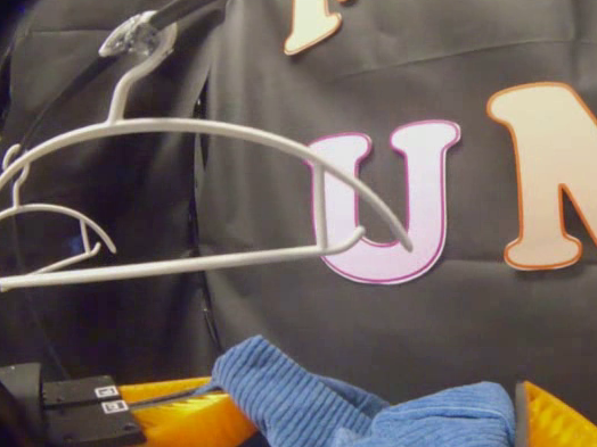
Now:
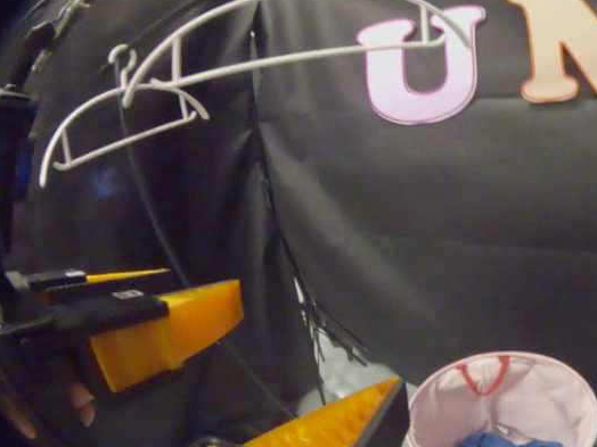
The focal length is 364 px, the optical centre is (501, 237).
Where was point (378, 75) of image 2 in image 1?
[326, 213]
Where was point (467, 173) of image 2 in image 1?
[434, 351]
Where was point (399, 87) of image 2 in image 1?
[350, 233]
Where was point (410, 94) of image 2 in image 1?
[364, 245]
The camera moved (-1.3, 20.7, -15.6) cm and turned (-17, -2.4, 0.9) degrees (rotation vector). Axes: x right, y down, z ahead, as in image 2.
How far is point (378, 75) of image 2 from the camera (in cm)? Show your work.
Match in image 1: (326, 213)
Lens distortion: too large to triangulate
Estimated depth ≈ 77.6 cm
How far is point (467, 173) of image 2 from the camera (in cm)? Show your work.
Match in image 1: (434, 351)
Lens distortion: too large to triangulate
Estimated depth ≈ 81.2 cm
